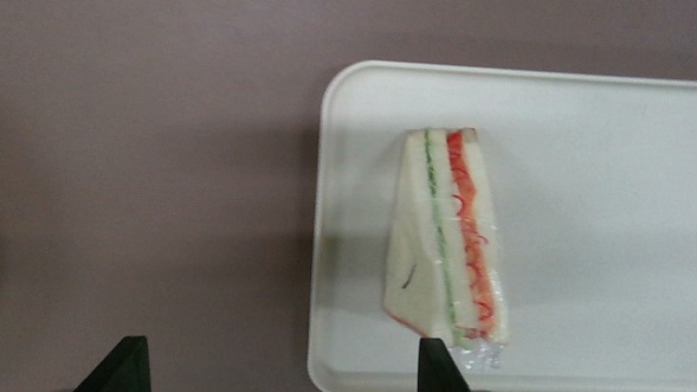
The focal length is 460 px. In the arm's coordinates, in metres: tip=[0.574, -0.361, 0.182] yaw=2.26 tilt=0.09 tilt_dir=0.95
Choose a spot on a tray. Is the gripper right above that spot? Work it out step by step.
Tray: at (602, 262)
Where the gripper would land: (297, 205)
Offset right in the image ≈ 0.238 m
Offset up in the image ≈ -0.051 m
Image right, in the arm's axes = (cos(yaw), sin(yaw)) = (cos(2.26), sin(2.26)) = (-0.636, 0.772)
Image up, in the arm's axes = (-sin(yaw), cos(yaw)) = (-0.772, -0.636)
Move = offset right × image right + offset up × image up = 0.238 × (-0.636, 0.772) + (-0.051) × (-0.772, -0.636) = (-0.112, 0.216) m
Goal = tip + move = (0.574, -0.361) + (-0.112, 0.216) = (0.462, -0.145) m
Length of the move = √((-0.112)² + 0.216²) = 0.243 m
Lined up (within 0.02 m)? 0.243 ≥ 0.02, so no
